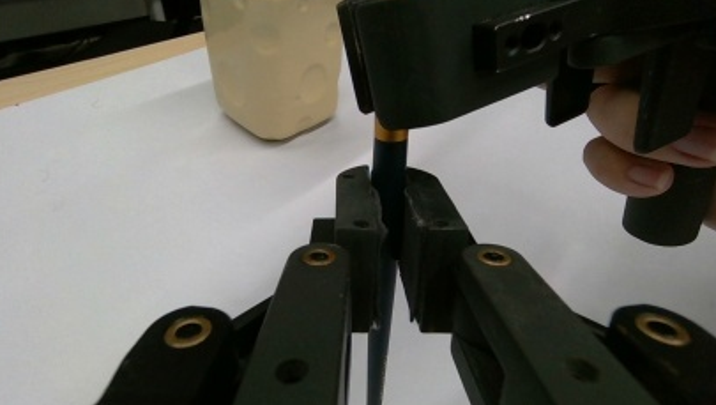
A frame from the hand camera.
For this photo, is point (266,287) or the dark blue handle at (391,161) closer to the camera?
Looks like the dark blue handle at (391,161).
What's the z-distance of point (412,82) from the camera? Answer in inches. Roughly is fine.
Its depth is about 3 in.
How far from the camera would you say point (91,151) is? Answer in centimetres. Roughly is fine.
28 cm.
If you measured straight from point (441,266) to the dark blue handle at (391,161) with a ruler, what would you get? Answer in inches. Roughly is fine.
~1 in
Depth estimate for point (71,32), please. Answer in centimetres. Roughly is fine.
Looks like 140 cm.
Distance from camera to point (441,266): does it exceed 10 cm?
No
